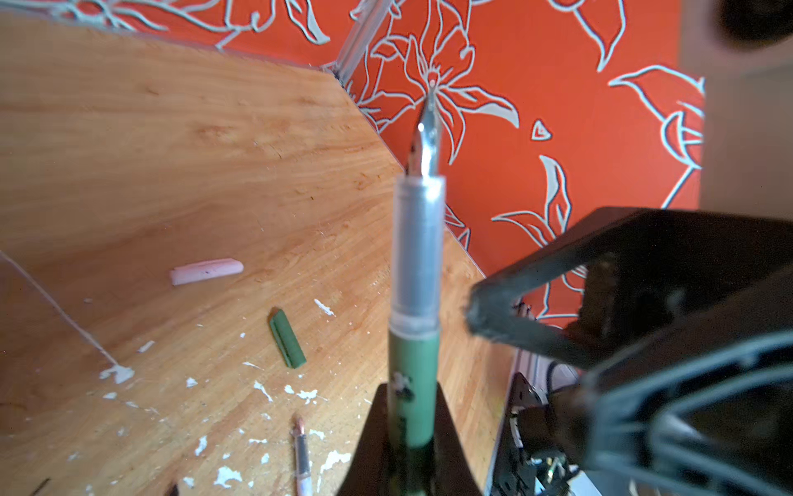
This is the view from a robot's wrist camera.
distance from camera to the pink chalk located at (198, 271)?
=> 0.262 m.
